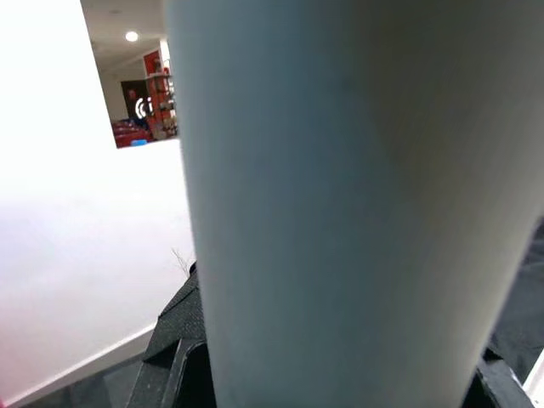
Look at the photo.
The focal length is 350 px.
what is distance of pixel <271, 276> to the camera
0.051 m
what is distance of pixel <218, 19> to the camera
0.040 m
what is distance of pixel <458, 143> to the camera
0.041 m
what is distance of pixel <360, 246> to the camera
0.046 m
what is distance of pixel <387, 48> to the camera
0.037 m
